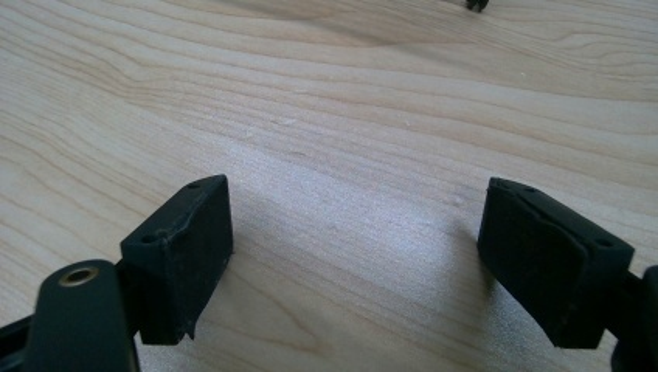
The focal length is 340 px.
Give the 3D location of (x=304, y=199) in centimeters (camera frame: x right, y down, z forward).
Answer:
(-0.8, 0.4, 11.0)

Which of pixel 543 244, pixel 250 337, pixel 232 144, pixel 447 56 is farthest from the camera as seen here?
pixel 447 56

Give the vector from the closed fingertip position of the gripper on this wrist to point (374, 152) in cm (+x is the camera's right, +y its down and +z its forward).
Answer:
(0.7, -1.8, 0.6)

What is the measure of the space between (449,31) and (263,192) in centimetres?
10.9

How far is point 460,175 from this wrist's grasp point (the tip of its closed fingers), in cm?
3.7

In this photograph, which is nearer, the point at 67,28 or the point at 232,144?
the point at 232,144

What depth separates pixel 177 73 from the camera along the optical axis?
13.5 cm

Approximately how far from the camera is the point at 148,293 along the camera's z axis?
6.4cm

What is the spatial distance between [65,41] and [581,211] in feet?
0.690

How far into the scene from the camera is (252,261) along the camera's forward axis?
101 millimetres

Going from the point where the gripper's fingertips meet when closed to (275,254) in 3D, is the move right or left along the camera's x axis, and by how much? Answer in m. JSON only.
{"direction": "left", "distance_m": 0.025}

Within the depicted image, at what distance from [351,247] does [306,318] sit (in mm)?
24

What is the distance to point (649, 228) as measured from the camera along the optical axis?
10.6cm

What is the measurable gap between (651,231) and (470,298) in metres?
0.064

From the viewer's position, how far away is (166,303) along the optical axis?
64 millimetres

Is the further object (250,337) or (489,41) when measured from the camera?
(489,41)

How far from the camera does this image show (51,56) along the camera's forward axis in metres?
0.140

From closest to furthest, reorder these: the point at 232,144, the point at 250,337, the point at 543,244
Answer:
the point at 543,244 → the point at 250,337 → the point at 232,144

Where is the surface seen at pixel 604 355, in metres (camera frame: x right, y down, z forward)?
(0.065, 0.040, 0.079)

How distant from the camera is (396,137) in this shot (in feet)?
0.399

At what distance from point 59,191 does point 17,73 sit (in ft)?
0.210

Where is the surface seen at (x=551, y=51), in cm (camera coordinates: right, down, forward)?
(9.5, -5.7, 14.3)

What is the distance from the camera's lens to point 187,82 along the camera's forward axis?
0.437 ft

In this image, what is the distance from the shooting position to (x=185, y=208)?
0.072 m

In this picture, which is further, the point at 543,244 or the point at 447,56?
the point at 447,56

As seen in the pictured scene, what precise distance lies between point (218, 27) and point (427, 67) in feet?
0.304

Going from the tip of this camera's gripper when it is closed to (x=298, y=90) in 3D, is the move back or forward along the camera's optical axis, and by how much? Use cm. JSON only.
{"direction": "forward", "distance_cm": 1.9}
